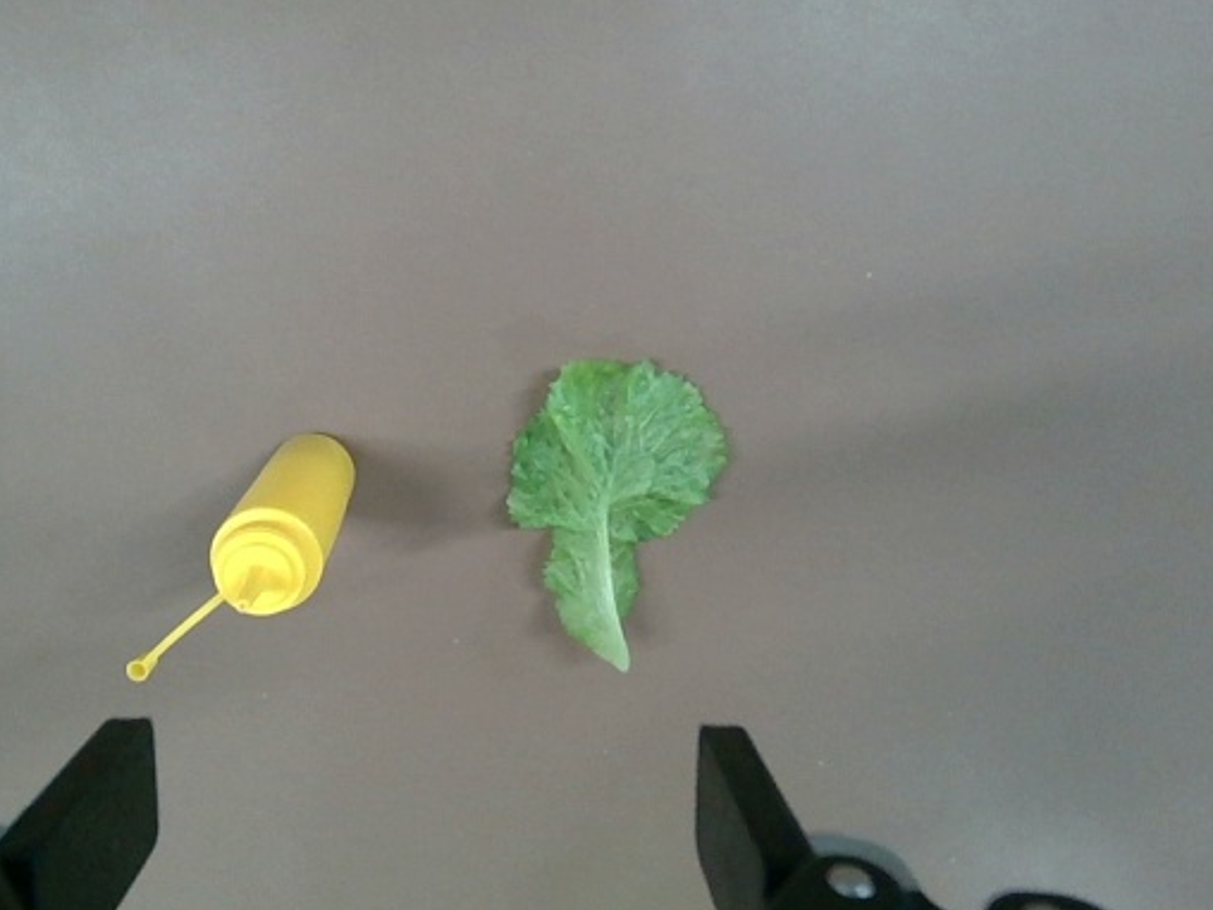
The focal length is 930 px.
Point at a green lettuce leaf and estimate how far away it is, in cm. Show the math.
Location: (619, 455)
Edge pixels: (553, 591), (660, 370)
Apparent span = sqrt((660 - 553)^2 + (591 - 370)^2) = 246 px
Actual span: about 13.9 cm
Depth = focal length * actual span / apparent span = 930 * 13.9 / 246 = 52.5 cm
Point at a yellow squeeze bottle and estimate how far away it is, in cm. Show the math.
Location: (268, 550)
Edge pixels: (210, 544), (298, 602)
Apparent span = sqrt((298 - 210)^2 + (602 - 544)^2) = 105 px
Actual span: about 4.3 cm
Depth = focal length * actual span / apparent span = 930 * 4.3 / 105 = 38.1 cm
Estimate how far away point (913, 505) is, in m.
0.540
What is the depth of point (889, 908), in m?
0.100
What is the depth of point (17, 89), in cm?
47.9
